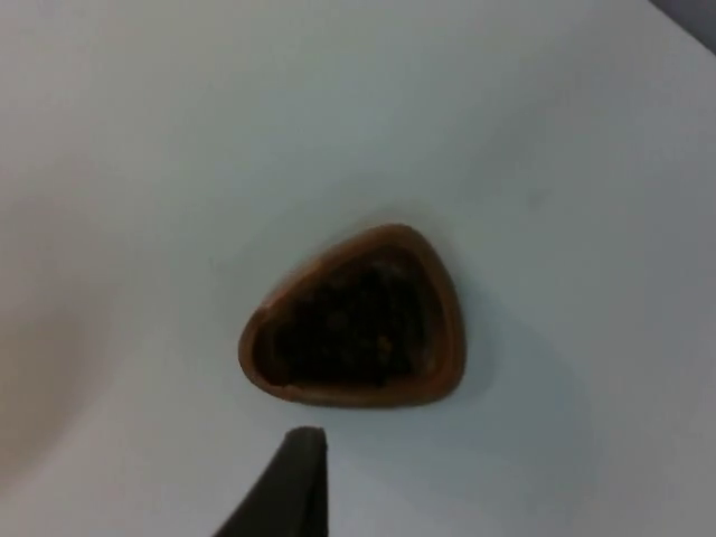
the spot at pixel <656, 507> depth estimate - 29 centimeters
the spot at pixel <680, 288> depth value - 30 centimeters
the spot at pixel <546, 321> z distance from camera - 30 centimeters
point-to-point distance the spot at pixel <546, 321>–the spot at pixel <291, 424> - 12 centimeters
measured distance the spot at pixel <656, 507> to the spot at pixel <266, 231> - 21 centimeters
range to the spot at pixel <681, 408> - 30 centimeters
